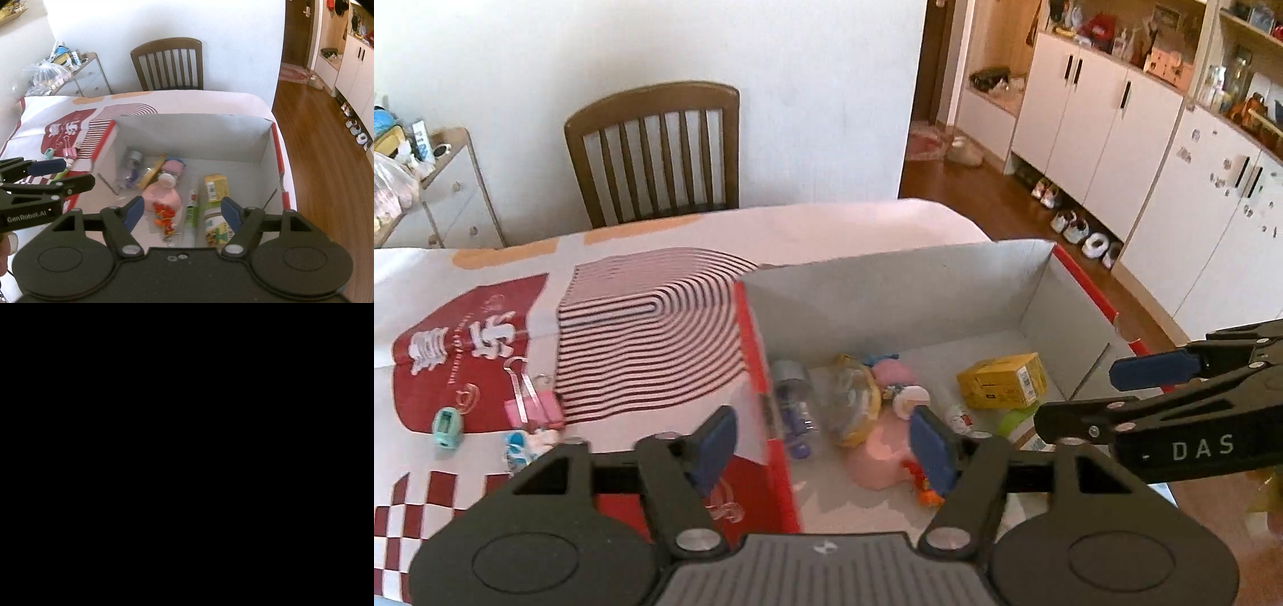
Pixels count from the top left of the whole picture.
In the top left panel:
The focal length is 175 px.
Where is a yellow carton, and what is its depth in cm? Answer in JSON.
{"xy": [216, 186], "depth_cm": 22.9}
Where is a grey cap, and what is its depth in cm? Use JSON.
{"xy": [133, 160], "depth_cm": 32.6}
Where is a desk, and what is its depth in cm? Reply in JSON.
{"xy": [210, 102], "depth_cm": 45.1}
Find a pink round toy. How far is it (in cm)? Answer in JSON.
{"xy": [163, 197], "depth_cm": 28.0}
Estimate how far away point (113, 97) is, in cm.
55.6
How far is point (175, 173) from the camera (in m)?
0.30
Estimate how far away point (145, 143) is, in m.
0.33
